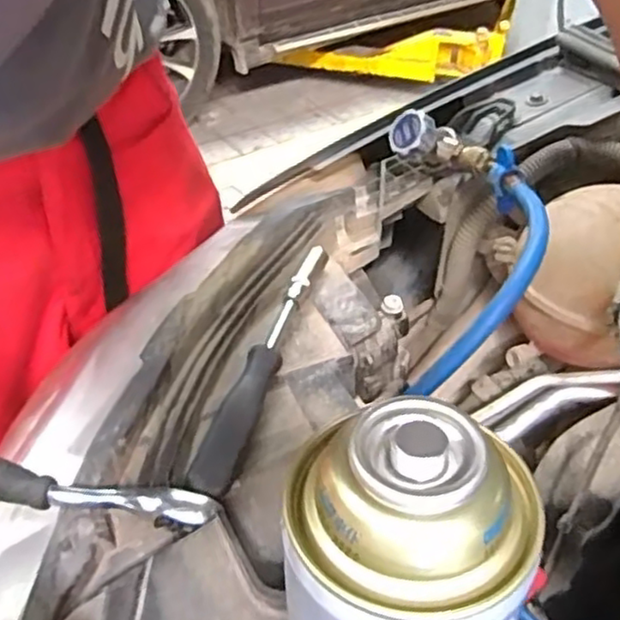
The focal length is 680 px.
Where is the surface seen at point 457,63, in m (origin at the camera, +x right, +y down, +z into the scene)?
(0.579, -0.965, 2.763)

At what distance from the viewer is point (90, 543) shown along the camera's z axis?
0.321 meters

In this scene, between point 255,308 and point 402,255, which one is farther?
point 402,255

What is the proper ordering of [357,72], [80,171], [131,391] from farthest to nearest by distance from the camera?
[357,72]
[80,171]
[131,391]

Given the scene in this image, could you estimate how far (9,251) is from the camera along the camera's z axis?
1.544 feet

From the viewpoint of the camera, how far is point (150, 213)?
54.5 cm

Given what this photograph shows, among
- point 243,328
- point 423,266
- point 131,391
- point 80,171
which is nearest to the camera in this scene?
point 131,391

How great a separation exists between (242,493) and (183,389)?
68mm

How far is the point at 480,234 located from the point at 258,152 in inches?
82.11

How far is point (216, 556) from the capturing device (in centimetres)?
30.1

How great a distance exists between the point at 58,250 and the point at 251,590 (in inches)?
11.96

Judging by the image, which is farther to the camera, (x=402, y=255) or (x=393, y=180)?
(x=402, y=255)

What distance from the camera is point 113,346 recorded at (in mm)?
426

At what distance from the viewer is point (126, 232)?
1.746 feet

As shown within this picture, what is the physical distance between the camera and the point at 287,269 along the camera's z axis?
1.479ft

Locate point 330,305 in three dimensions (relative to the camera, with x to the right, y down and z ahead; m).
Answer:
(0.013, -0.002, 0.442)

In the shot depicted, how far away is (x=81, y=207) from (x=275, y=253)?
148 mm

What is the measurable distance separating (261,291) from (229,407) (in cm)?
9.9

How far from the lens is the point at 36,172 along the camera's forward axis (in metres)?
0.459

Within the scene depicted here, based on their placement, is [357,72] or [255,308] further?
[357,72]

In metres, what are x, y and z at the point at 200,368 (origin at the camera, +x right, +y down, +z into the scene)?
(-0.064, 0.034, 0.398)

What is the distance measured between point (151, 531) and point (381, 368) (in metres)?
0.192

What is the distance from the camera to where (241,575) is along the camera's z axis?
295 mm
